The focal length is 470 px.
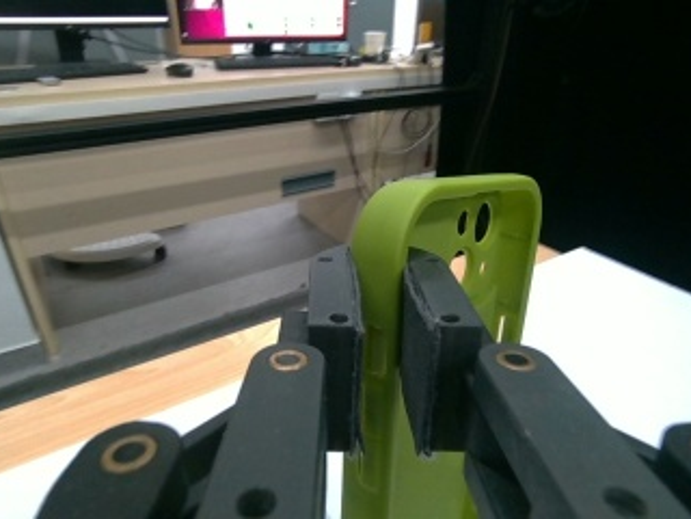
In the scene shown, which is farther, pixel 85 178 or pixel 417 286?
pixel 85 178

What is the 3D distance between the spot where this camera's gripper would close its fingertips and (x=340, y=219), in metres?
1.910

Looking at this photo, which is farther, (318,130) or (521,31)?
(318,130)

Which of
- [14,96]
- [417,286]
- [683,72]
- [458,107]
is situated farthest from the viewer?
[458,107]

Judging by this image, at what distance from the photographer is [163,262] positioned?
1871 millimetres

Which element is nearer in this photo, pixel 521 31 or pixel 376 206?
pixel 376 206

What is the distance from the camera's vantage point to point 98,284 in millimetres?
1722

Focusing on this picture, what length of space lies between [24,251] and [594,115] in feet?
5.410

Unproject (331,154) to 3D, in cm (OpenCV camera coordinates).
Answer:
(-5.1, -36.7, 164.0)

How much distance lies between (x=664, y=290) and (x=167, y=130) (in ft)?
3.036

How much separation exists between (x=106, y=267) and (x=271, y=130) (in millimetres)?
916

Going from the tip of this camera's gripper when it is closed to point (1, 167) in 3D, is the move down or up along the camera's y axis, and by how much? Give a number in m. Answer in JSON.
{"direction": "up", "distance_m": 0.234}

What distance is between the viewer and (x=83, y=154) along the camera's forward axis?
1.208 meters

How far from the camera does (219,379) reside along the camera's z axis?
0.459 meters

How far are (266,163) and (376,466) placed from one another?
148.4 cm

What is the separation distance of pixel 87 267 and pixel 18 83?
828 mm

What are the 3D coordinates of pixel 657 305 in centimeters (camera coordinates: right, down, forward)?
(36.7, 5.5, 56.2)

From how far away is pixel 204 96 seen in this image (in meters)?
1.271

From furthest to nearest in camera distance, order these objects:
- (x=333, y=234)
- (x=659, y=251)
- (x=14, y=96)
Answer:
1. (x=333, y=234)
2. (x=659, y=251)
3. (x=14, y=96)

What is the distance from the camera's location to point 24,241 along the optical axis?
4.000 feet

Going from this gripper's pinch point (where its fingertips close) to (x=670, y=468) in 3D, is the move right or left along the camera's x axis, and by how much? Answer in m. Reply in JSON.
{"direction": "right", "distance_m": 0.033}

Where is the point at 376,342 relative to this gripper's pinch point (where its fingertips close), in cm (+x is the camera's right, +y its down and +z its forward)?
(0.1, 1.0, -1.4)

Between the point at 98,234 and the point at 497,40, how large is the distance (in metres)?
1.273

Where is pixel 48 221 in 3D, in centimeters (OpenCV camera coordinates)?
(-80.7, -10.3, 123.4)

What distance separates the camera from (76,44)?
4.932 ft

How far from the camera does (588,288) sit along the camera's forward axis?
58.9cm

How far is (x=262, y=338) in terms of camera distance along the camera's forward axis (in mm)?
517
